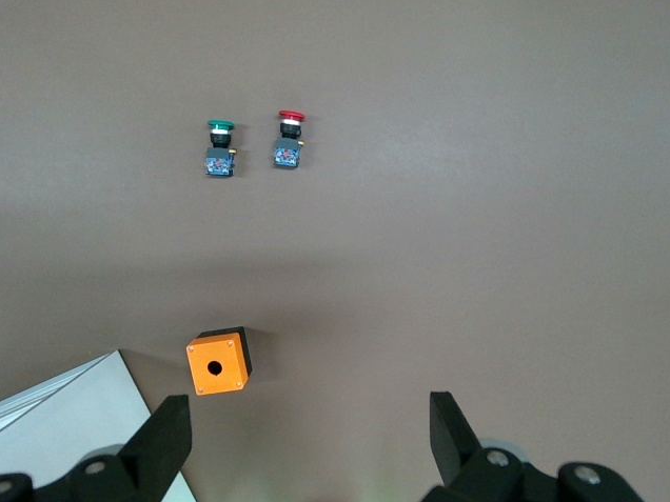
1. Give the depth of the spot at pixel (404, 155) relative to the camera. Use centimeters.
61.1 centimeters
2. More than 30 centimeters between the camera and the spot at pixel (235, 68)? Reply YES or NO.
YES
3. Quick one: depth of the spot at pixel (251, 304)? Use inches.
25.6 inches
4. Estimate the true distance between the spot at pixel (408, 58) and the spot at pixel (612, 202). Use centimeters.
37.7 centimeters
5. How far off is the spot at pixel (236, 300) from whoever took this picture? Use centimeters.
65.1 centimeters
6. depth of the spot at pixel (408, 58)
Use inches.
23.3 inches
